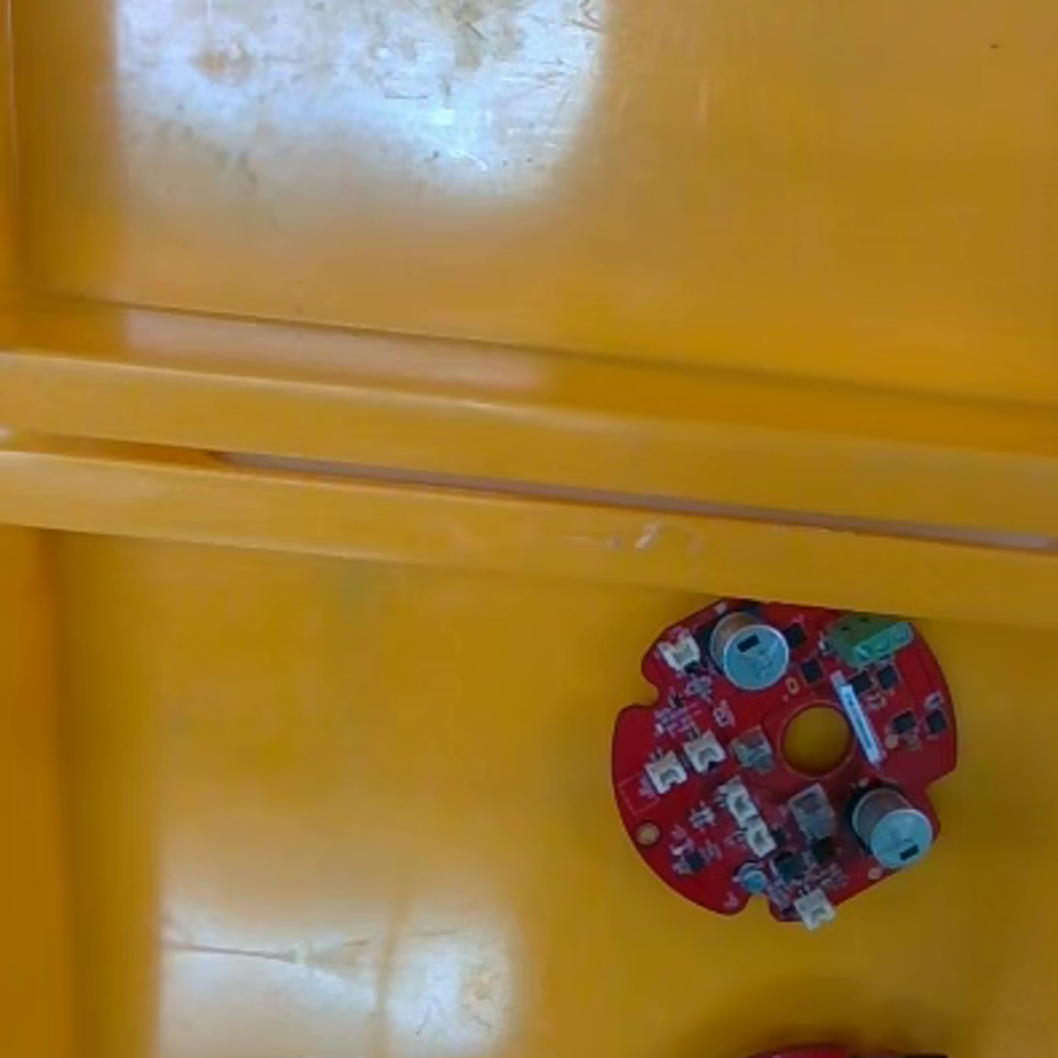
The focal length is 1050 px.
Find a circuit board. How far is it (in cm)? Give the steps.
Position in the image: (709, 786)
Edge pixels: (616, 740), (929, 783)
Span in the image = √((929 - 616)² + (783 - 740)²) = 316 px
Physical span ≈ 8.5 cm
Distance = focal length · physical span / span in the image = 1050 · 8.5 / 316 = 28.2 cm
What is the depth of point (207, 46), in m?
0.230
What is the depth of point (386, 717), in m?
0.276
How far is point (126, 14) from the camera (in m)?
0.228
